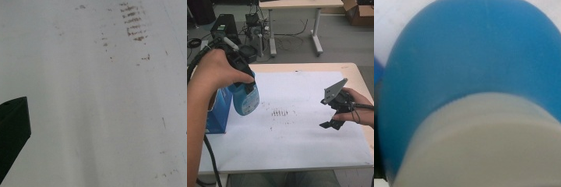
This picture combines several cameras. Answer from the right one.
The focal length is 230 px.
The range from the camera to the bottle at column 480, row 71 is 8 cm.
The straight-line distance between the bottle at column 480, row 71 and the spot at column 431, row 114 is 2 cm.
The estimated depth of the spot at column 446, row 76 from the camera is 8 cm.
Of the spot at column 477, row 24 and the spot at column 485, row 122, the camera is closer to the spot at column 485, row 122.
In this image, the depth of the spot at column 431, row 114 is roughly 7 cm.
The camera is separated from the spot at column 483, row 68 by 8 cm.
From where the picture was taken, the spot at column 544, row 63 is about 8 cm away.
